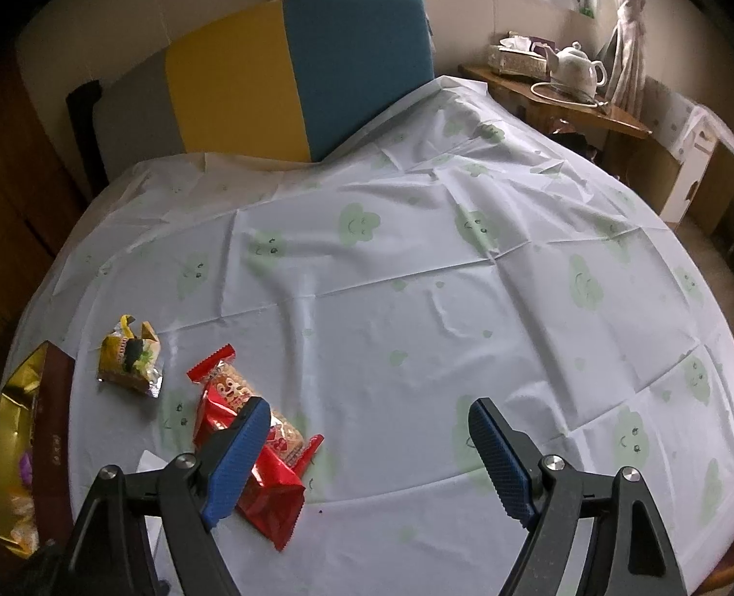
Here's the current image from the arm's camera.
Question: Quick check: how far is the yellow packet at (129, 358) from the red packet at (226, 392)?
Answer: about 4.9 in

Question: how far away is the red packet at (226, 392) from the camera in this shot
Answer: about 7.3 in

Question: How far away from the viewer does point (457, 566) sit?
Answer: about 4.7 in

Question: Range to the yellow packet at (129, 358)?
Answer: about 8.2 in

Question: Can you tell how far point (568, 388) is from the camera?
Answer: about 7.0 in

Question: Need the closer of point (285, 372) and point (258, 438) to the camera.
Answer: point (258, 438)

